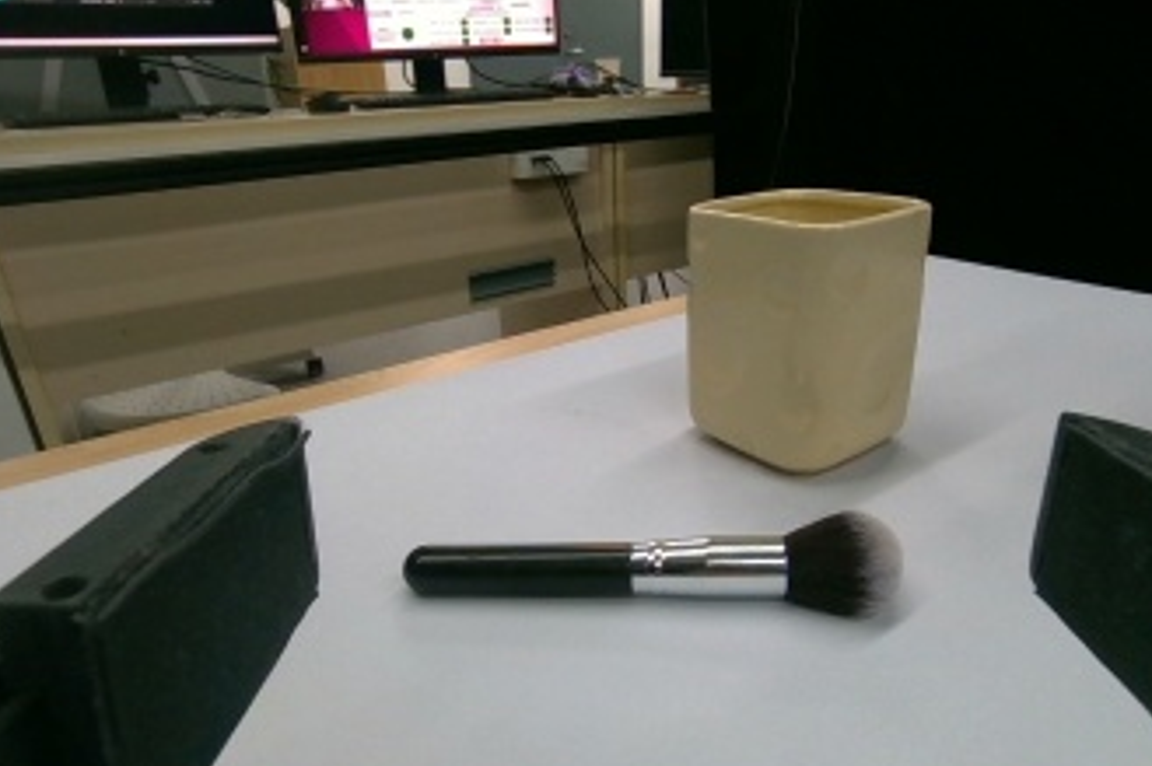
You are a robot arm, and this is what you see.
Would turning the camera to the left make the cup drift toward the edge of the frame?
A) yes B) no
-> A
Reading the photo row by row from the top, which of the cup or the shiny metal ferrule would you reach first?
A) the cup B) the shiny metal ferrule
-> A
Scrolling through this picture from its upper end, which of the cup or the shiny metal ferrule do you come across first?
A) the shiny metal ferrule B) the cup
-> B
